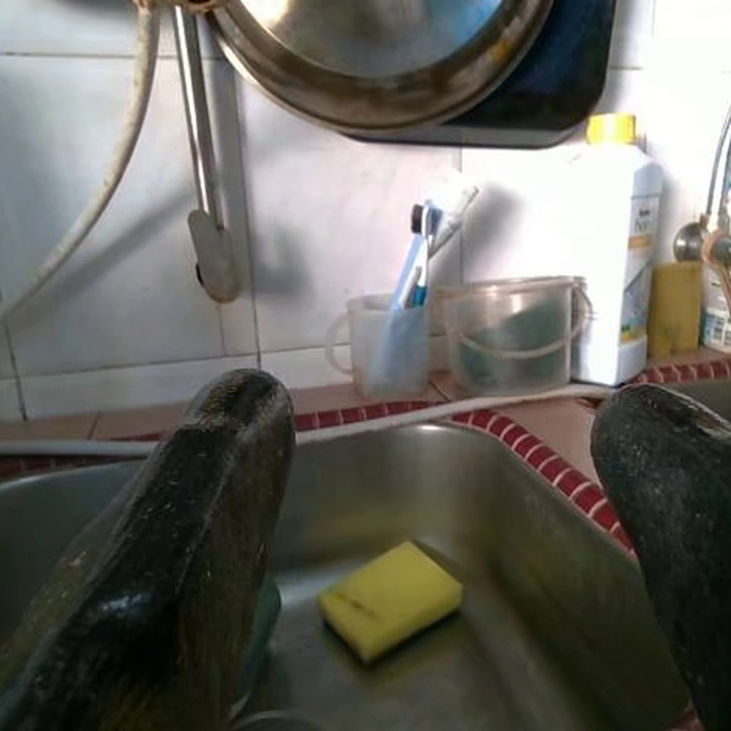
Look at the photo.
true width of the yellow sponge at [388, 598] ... 10 centimetres.
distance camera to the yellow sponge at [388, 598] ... 47 centimetres.
